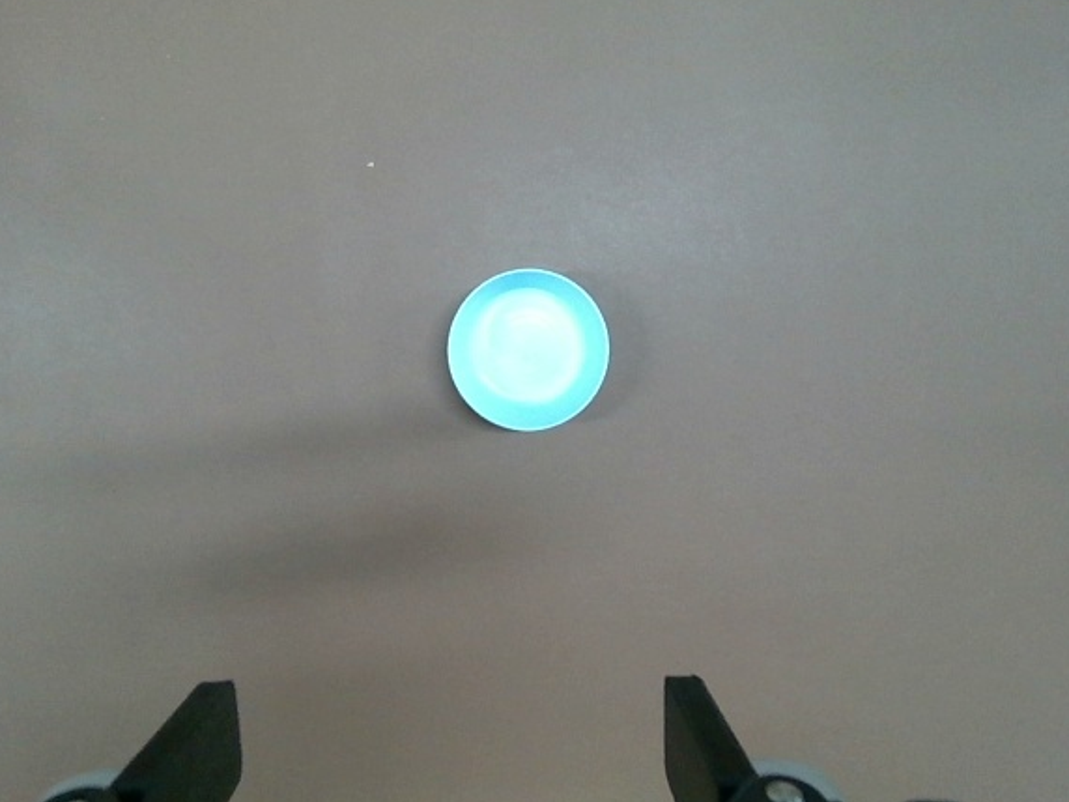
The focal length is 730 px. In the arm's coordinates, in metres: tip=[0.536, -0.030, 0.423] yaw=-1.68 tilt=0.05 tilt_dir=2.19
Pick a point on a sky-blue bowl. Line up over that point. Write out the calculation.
Sky-blue bowl: at (527, 352)
Going straight down, the gripper lands at: (499, 428)
Offset right in the picture ≈ 0.023 m
Offset up in the picture ≈ 0.057 m
Picture right, in the arm's axes = (cos(yaw), sin(yaw)) = (cos(-1.68), sin(-1.68)) = (-0.109, -0.994)
Picture up, in the arm's axes = (-sin(yaw), cos(yaw)) = (0.994, -0.109)
Move = offset right × picture right + offset up × picture up = 0.023 × (-0.109, -0.994) + 0.057 × (0.994, -0.109) = (0.054, -0.029) m
New position = tip + move = (0.536, -0.030) + (0.054, -0.029) = (0.590, -0.059) m
Distance to move = √(0.054² + (-0.029)²) = 0.061 m
Lined up to begin with (within 0.02 m)? 0.061 ≥ 0.02, so no
